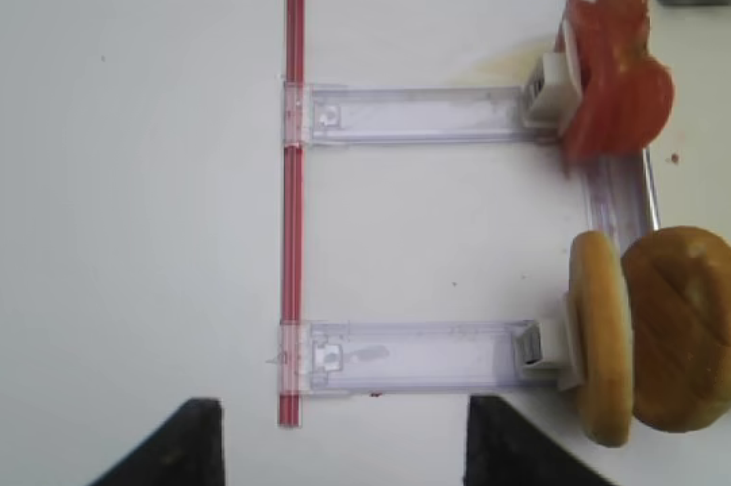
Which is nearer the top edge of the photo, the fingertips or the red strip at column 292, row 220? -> The red strip at column 292, row 220.
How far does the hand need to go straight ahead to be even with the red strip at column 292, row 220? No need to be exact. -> Approximately 25 centimetres.
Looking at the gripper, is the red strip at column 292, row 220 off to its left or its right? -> Left.
